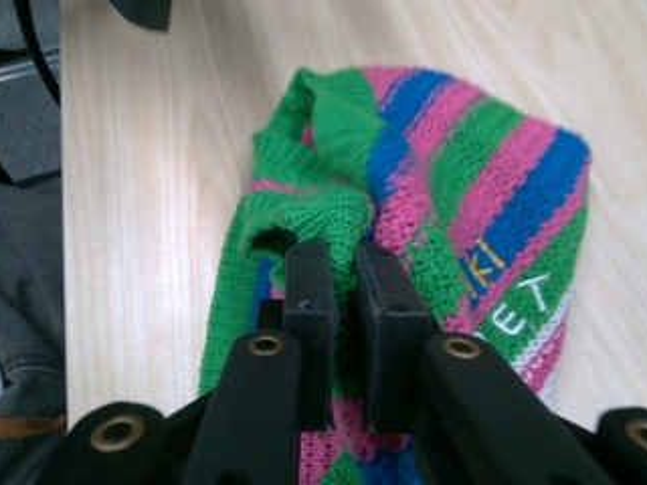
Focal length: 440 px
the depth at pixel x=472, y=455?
5.2 cm
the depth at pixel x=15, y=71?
110.8 cm
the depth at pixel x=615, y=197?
18.6 cm
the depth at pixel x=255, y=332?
7.3 cm
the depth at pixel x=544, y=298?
14.5 cm
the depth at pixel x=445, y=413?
6.1 cm
